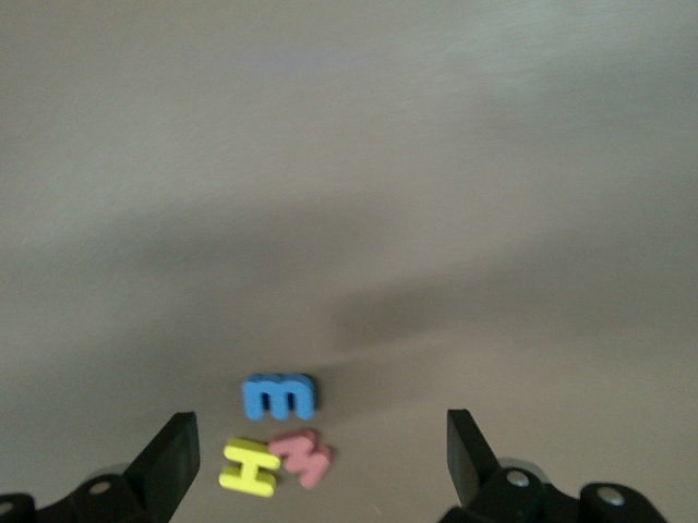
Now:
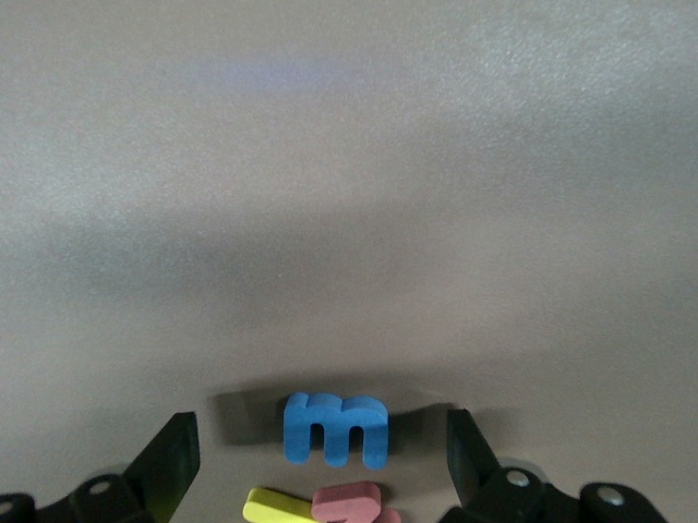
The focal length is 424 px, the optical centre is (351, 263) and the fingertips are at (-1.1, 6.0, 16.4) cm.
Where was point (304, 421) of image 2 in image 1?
[256, 392]
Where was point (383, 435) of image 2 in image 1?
[309, 397]
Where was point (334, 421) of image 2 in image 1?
[275, 390]
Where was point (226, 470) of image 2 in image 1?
[209, 426]
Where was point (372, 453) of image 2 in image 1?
[304, 410]
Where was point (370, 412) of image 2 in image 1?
[299, 384]
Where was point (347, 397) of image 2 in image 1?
[284, 375]
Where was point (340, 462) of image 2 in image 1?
[284, 417]
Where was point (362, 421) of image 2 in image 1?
[294, 389]
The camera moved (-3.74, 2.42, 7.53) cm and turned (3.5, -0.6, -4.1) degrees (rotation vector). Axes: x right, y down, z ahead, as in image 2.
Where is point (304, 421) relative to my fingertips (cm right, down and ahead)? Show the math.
Match in image 1: (256, 392)
Lens distortion: small
Without the rotation = (256, 392) rotated by (-3.5, 0.6, 4.1) degrees = (249, 413)
Disparity in x = 249 - 304 = -55 px
Pixels from centre = 249 - 351 = -102 px
Depth = (focal length * move right - pixels from centre * move ahead) / disparity = (424 * (-3.74) - (-102) * 7.53) / (-55) = (-1585.76 - (-768.06)) / (-55) = -817.7 / (-55) = 14.9 cm
Right of the camera = (x - centre x) * depth / focal length = (304 - 351) * 14.9 / 424 = -1.7 cm
Down from the camera = (y - centre y) * depth / focal length = (421 - 263) * 14.9 / 424 = 5.6 cm
Offset = (right, down, depth) - fingertips = (-1.7, 5.6, 14.9) - (-1.1, 6.0, 16.4) = (-0.6, -0.4, -1.5) cm
If I closed now, would that point be between the fingertips? yes
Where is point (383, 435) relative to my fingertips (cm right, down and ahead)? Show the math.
Match in image 1: (309, 397)
Lens distortion: small
Without the rotation = (309, 397) rotated by (-3.5, 0.6, 4.1) degrees = (302, 423)
Disparity in x = 302 - 383 = -81 px
Pixels from centre = 302 - 351 = -49 px
Depth = (focal length * move right - pixels from centre * move ahead) / disparity = (424 * (-3.74) - (-49) * 7.53) / (-81) = (-1585.76 - (-368.97)) / (-81) = -1216.79 / (-81) = 15.0 cm
Right of the camera = (x - centre x) * depth / focal length = (383 - 351) * 15.0 / 424 = 1.1 cm
Down from the camera = (y - centre y) * depth / focal length = (435 - 263) * 15.0 / 424 = 6.1 cm
Offset = (right, down, depth) - fingertips = (1.1, 6.1, 15.0) - (-1.1, 6.0, 16.4) = (2.2, 0.1, -1.4) cm
If I closed now, would that point be between the fingertips? maybe
